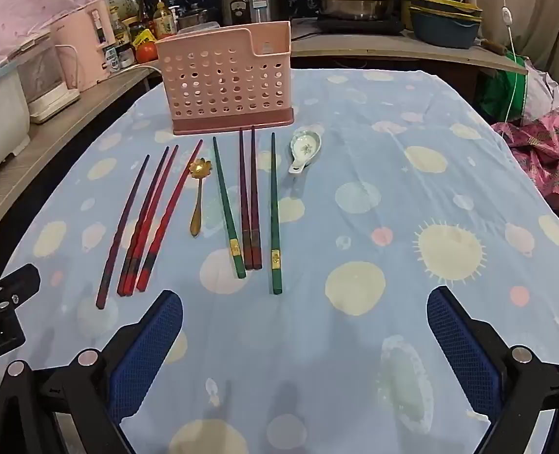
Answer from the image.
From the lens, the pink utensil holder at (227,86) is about three hundred seventy-seven millimetres away.
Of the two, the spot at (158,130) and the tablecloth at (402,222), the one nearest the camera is the tablecloth at (402,222).
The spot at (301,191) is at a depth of three hundred eleven millimetres.
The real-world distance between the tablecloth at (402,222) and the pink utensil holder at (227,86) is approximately two hundred eighty-eight millimetres.
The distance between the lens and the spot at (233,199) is three hundred fifteen millimetres.
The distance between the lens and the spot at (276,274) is two hundred forty millimetres.
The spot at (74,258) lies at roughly two hundred eighty millimetres from the camera.
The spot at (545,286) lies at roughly one hundred eighty-nine millimetres from the camera.
